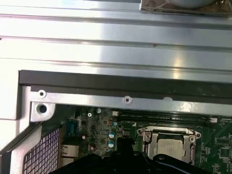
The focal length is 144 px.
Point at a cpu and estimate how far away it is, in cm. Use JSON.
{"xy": [169, 146], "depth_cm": 22.5}
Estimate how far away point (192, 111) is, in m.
0.083
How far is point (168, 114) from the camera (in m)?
0.231
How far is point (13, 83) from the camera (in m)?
0.080
